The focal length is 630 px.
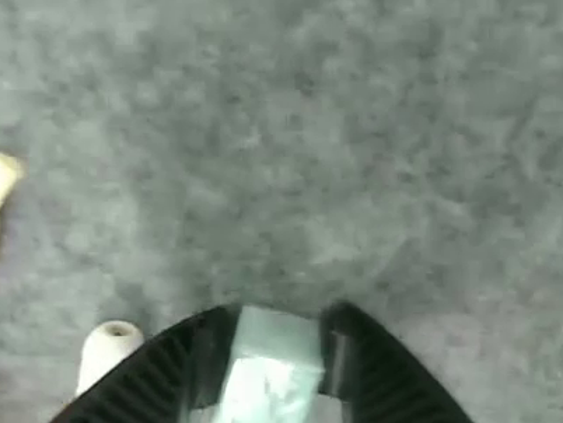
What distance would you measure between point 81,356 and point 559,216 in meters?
0.109

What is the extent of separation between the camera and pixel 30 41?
0.399 feet

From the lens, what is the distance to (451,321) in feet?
0.448

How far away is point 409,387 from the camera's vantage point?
10.6cm

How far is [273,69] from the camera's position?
0.119 m

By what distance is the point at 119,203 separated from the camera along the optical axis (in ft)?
0.436

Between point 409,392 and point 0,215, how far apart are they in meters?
0.092

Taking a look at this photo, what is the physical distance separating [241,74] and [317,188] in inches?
1.06

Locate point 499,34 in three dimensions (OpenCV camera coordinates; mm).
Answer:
(39, -31, 113)

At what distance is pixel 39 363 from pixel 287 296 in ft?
0.204

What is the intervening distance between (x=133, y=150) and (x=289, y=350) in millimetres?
50

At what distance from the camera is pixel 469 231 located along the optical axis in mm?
128

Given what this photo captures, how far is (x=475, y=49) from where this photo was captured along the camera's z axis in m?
0.115

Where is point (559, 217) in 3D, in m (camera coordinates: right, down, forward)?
(0.055, 0.001, 0.126)

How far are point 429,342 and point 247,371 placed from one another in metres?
0.044

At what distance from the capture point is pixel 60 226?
13.6cm

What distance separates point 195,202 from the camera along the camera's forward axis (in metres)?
0.131

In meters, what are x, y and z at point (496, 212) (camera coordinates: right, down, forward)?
(0.043, 0.000, 0.126)
